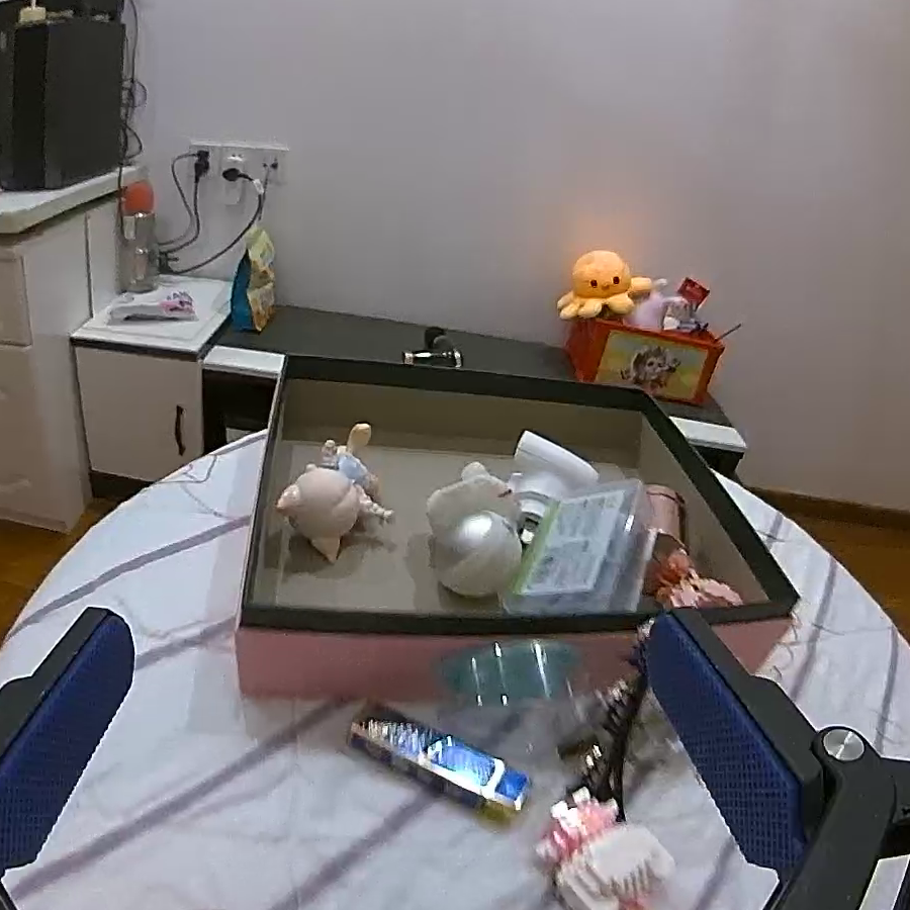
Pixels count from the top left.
depth from camera for the silver ball
[1] 17.8 cm
[2] 30.1 cm
-> [2] 30.1 cm
the silver ball how wide
[1] 1.1 cm
[2] 4.6 cm
[3] 1.8 cm
[4] 2.8 cm
-> [2] 4.6 cm
Along the viewing direction, how far away is the blue-and-gold pack?
[1] 22.9 cm
[2] 44.3 cm
[3] 11.8 cm
[4] 6.1 cm
-> [1] 22.9 cm
